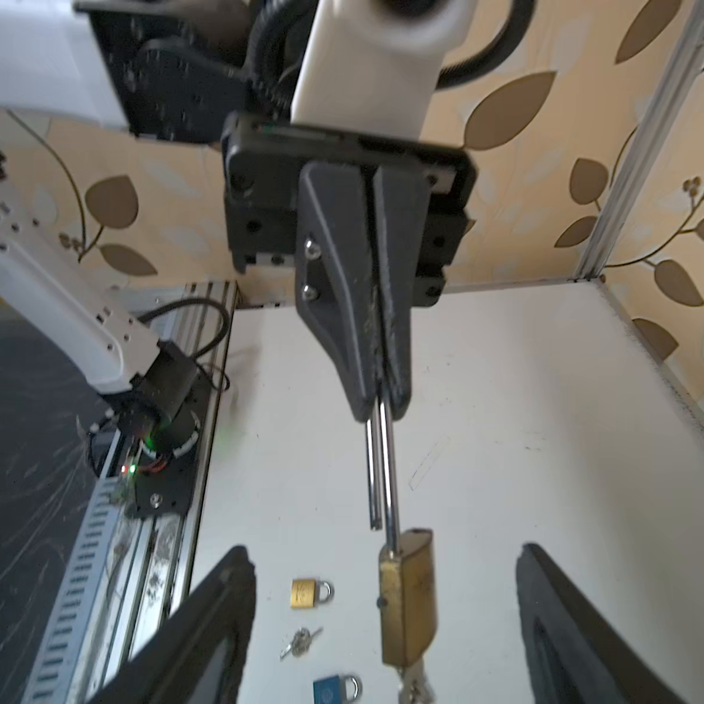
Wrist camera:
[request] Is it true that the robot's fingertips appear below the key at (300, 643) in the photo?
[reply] No.
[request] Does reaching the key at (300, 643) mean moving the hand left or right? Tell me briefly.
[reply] The key at (300, 643) lies to the gripper's left.
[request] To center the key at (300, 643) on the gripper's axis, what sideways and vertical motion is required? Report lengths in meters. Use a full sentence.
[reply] It's 0.086 meters left and 0.345 meters down in the gripper's frame.
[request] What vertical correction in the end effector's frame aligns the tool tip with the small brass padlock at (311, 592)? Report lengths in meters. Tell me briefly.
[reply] The gripper should go 0.324 meters down.
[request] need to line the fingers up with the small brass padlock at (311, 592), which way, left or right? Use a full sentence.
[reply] Aligning the TCP with the small brass padlock at (311, 592) requires a shift to the left.
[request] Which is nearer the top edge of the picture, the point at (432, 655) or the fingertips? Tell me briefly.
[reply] The fingertips are nearer the top of the picture than the point at (432, 655).
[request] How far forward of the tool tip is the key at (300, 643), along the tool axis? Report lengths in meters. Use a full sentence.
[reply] In the pointing direction, the distance still to close between the jaws and the key at (300, 643) is 0.166 meters.
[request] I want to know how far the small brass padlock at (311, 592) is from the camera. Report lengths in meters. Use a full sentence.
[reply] From the viewpoint of this photo, the small brass padlock at (311, 592) is 0.419 meters away.
